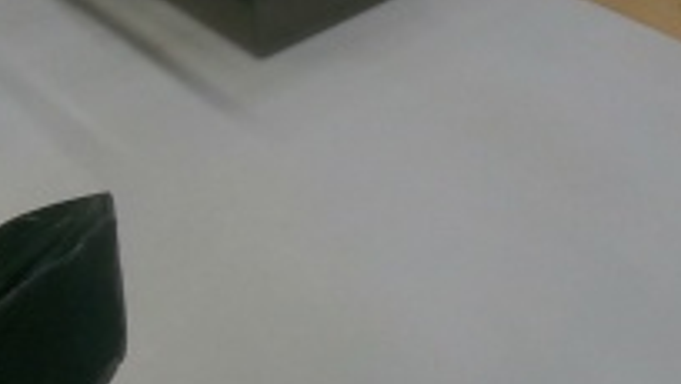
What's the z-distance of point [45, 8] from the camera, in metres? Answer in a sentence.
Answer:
The z-distance from the camera to point [45, 8] is 0.437 metres.
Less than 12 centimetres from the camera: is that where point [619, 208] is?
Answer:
No
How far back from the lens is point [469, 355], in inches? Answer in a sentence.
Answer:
Seen from the camera, point [469, 355] lies at a depth of 9.9 inches.
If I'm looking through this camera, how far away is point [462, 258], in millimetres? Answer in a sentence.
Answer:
Along the camera's viewing axis, point [462, 258] is 284 millimetres out.
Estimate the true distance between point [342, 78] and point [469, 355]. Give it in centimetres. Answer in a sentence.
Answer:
Point [342, 78] and point [469, 355] sit about 17.8 centimetres from each other.
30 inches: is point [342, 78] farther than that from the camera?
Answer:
No
